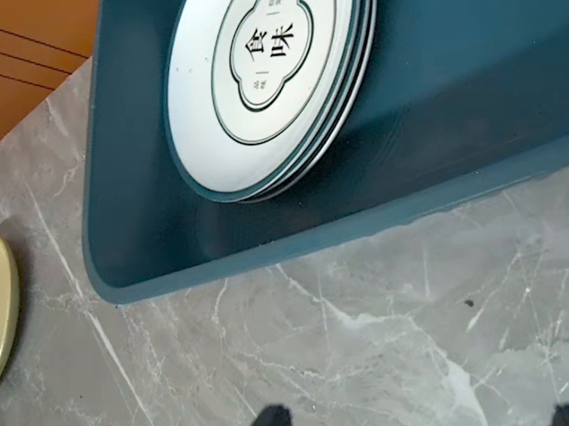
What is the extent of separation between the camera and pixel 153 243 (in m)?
0.360

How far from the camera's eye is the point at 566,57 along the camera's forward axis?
0.669ft

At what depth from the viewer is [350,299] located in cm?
29.0

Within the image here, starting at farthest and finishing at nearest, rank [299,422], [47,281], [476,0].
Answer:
1. [47,281]
2. [299,422]
3. [476,0]

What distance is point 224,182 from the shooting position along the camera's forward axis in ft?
1.080

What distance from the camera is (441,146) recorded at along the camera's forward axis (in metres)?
0.248

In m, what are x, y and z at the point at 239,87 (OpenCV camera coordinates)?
(-0.025, -0.074, 0.348)

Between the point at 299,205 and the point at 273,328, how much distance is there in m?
0.067

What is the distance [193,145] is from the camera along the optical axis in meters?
0.365

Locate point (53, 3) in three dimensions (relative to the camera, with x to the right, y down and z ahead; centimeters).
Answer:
(-19.8, -17.8, 52.6)

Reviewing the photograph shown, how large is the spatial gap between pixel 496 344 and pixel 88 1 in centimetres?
45.9

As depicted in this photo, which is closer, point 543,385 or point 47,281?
point 543,385

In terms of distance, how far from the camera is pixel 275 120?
1.033ft

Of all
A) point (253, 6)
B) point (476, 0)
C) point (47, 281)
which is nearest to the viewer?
point (476, 0)

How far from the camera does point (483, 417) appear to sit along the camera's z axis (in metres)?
0.229

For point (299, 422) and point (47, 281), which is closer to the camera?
point (299, 422)

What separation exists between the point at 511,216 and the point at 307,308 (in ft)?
0.423

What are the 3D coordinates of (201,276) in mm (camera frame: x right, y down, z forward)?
(-33, 24, 259)

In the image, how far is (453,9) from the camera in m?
0.250

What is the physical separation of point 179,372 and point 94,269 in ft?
0.325

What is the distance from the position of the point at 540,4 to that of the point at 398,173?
101 mm

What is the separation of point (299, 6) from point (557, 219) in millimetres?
185
